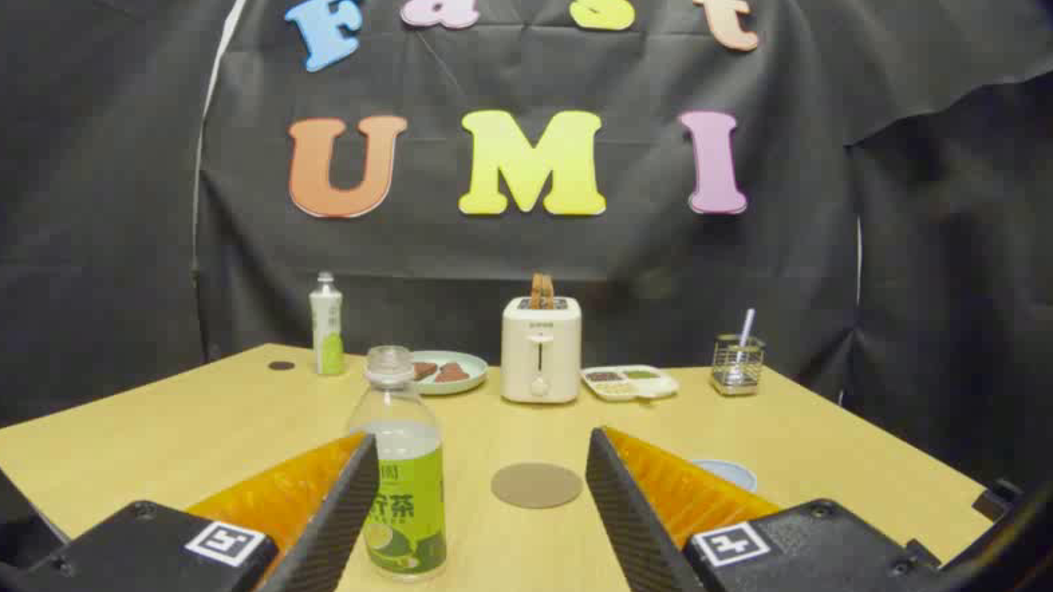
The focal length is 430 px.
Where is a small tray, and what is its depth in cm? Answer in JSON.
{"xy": [628, 383], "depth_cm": 67.7}
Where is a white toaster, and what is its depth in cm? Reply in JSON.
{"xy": [540, 348], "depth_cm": 63.3}
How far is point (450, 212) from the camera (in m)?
0.975
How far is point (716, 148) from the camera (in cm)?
92.5
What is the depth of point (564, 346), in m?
0.633
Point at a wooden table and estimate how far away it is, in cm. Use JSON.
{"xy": [157, 437], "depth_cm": 36.1}
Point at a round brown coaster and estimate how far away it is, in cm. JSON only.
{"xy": [536, 486], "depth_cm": 37.6}
